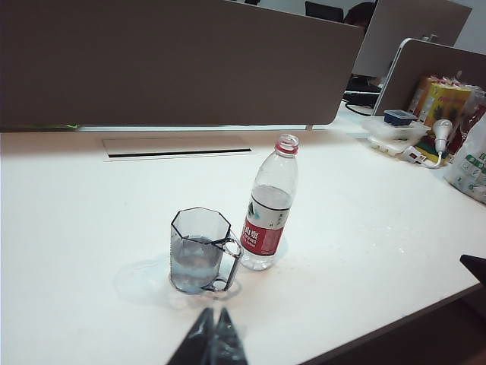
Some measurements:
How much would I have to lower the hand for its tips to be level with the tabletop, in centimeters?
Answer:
31.8 centimeters
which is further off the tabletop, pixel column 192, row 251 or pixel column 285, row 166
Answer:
pixel column 285, row 166
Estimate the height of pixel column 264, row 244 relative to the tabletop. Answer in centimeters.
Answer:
5.7 centimeters
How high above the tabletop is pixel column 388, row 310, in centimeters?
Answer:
0.0 centimeters
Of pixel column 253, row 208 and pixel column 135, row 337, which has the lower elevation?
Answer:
pixel column 135, row 337
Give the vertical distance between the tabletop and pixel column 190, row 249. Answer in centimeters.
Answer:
8.4 centimeters
